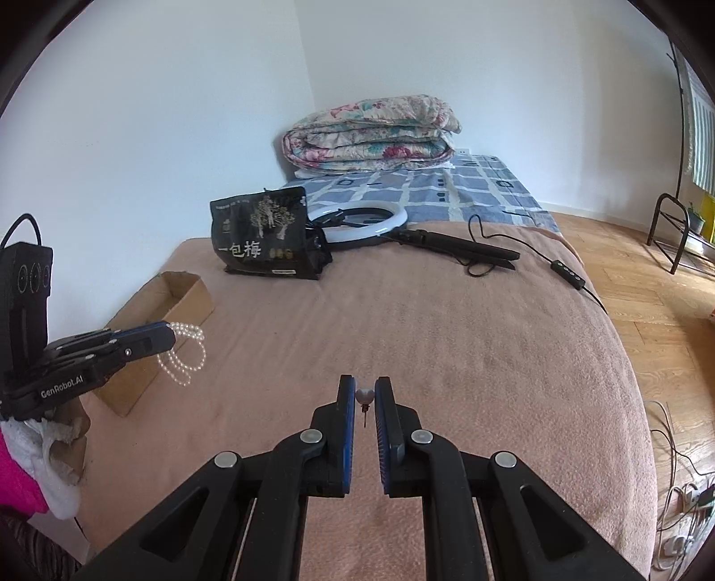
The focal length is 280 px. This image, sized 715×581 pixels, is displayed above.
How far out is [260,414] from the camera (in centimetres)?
26.0

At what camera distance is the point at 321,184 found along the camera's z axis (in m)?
0.967

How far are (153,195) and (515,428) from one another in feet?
2.924

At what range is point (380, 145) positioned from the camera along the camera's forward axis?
965 mm

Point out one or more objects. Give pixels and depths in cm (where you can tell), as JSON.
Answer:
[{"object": "ring light", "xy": [384, 223]}, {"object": "folded floral quilt", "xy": [371, 134], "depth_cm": 93.5}, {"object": "small heart-shaped stud earring", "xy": [364, 396], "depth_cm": 11.9}, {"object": "snack bag", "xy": [264, 236], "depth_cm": 43.7}, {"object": "cardboard box", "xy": [178, 291], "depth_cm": 45.3}]

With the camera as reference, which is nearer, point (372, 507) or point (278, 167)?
point (372, 507)

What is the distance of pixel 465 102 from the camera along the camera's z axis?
1057 mm

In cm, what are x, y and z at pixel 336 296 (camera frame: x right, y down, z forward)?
(-3.2, -2.1, 39.6)

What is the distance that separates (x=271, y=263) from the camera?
445 millimetres

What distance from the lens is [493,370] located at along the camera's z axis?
258mm

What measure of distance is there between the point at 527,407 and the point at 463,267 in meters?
0.249

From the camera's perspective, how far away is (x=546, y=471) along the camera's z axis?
0.166 m

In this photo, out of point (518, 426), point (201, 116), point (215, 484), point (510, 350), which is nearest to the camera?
point (215, 484)

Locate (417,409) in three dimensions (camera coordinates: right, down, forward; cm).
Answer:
(5.5, 9.2, 24.3)

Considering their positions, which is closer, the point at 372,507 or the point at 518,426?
the point at 372,507

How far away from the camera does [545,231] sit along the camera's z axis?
1.507 ft

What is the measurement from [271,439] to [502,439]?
0.214 metres

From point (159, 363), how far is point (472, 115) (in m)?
1.619
